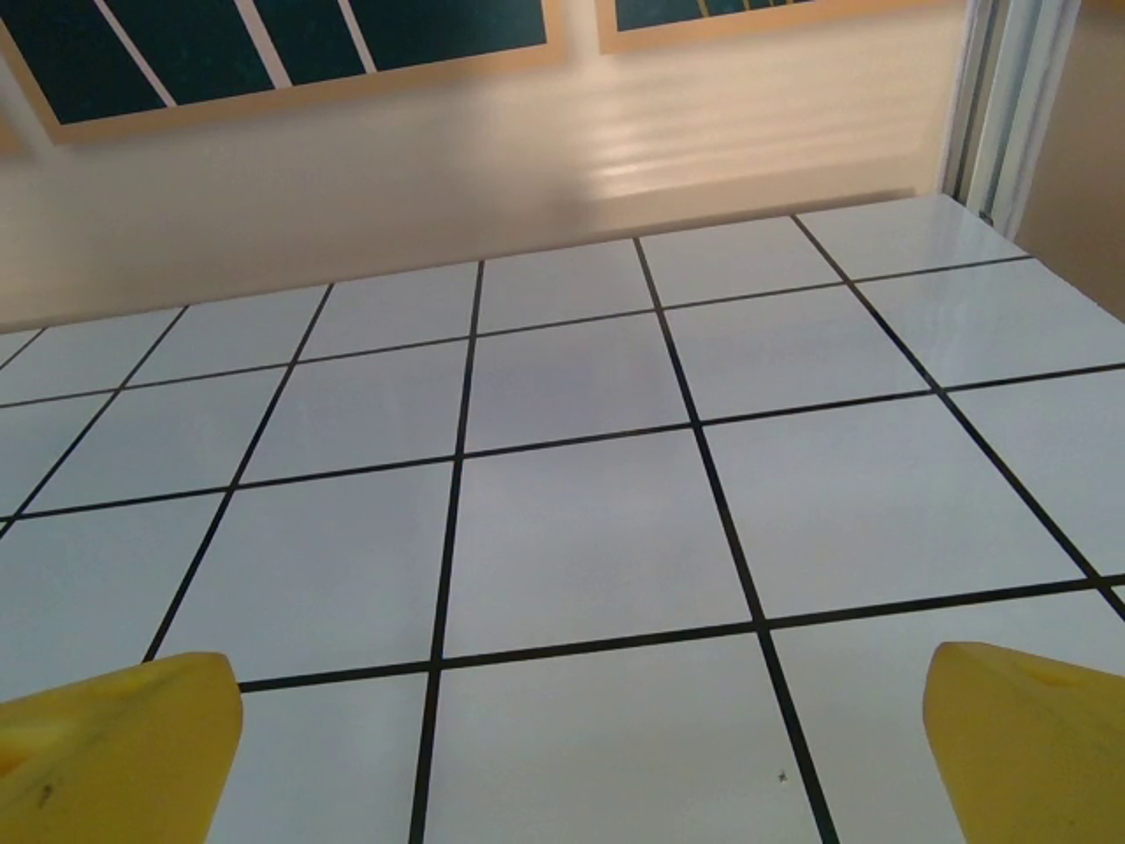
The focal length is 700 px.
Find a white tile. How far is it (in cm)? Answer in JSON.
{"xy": [654, 746], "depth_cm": 18.5}
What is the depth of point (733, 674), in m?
0.20
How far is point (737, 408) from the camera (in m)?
0.29
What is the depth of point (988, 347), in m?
0.30
